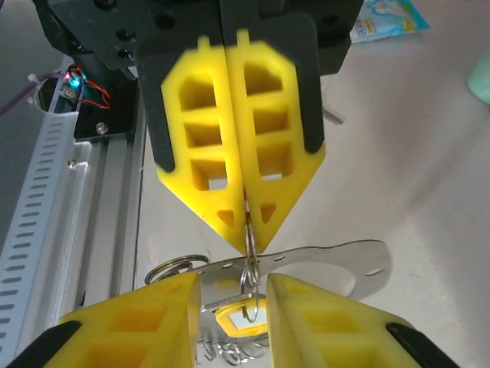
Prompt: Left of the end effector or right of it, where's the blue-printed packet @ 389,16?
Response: right

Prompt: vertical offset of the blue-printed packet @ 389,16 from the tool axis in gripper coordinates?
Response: up by 0.071 m

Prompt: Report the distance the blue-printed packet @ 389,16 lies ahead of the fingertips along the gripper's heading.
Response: 0.384 m

